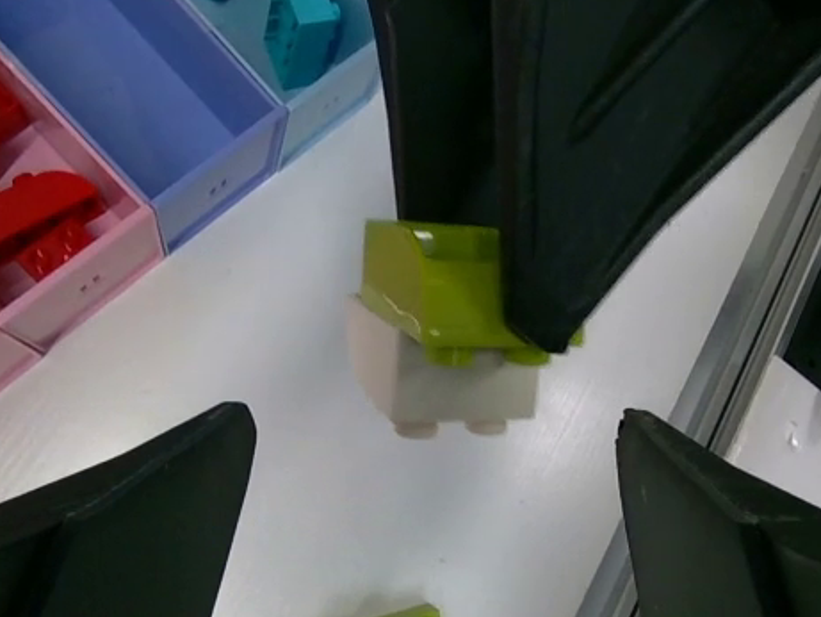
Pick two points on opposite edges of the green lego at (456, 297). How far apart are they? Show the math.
Real size ≈ 2.5 cm
Endpoints: (452, 364), (461, 227)
Size in pixels = √((461 − 452)² + (364 − 227)²) = 137 px
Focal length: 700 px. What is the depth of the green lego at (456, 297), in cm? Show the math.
Distance from the camera = focal length × real size ÷ size in pixels = 700 × 2.5 ÷ 137 = 12.8 cm
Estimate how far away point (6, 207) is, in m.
0.306
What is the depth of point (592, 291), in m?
0.123
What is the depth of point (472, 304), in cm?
12.4
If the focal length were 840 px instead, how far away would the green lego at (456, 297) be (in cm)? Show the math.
Distance from the camera = focal length × real size ÷ size in pixels = 840 × 2.5 ÷ 137 = 15.3 cm
